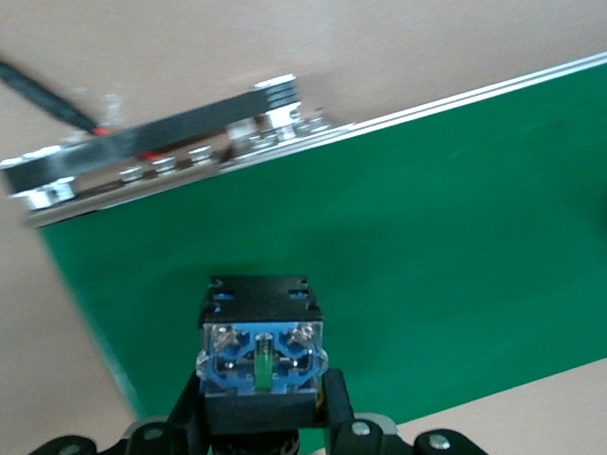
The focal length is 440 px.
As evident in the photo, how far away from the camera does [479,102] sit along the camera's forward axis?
178mm

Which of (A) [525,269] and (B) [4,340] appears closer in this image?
(A) [525,269]

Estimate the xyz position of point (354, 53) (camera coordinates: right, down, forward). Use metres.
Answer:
(0.027, -0.091, 0.231)

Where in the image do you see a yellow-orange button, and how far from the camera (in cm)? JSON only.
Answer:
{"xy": [262, 359], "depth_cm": 12.6}

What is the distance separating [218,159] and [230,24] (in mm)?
83

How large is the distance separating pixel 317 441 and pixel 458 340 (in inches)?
3.42

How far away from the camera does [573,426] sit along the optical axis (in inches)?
13.70

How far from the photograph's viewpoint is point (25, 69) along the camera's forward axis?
0.21 m

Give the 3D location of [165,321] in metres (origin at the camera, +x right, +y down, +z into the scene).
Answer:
(-0.060, 0.041, 0.192)

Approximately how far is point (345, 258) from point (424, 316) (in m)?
0.05

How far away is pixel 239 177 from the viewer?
6.87 inches

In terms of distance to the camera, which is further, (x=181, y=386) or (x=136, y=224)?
(x=181, y=386)

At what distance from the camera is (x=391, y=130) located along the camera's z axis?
0.18 metres

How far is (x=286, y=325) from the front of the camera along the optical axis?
12.9 centimetres

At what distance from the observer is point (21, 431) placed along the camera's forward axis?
278mm

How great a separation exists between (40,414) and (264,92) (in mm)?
247

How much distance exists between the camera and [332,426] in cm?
12.1

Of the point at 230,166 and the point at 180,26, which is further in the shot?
the point at 180,26
